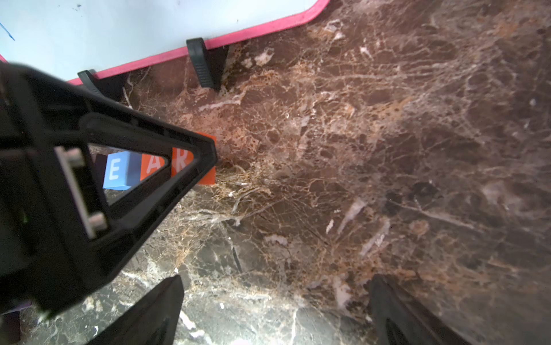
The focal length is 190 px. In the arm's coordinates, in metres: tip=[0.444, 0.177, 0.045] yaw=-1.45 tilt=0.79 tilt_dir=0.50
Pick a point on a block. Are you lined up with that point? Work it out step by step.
Block: pixel (121, 178)
Spot straight below the gripper: (289, 275)
Offset right in the picture ~ -0.145 m
Offset up in the picture ~ 0.066 m
Picture right, in the arm's axes = (cos(yaw), sin(yaw)) = (cos(-1.45), sin(-1.45)) = (0.121, -0.993)
Picture up, in the arm's axes = (-sin(yaw), cos(yaw)) = (0.993, 0.121)
Move = offset right * picture right + offset up * picture up = -0.145 * (0.121, -0.993) + 0.066 * (0.993, 0.121) = (0.048, 0.152) m
Goal = tip + move = (0.444, 0.177) + (0.048, 0.152) = (0.492, 0.329) m
Distance to move = sqrt(0.048**2 + 0.152**2) = 0.159 m
Lined up (within 0.02 m)? 0.159 >= 0.02, so no
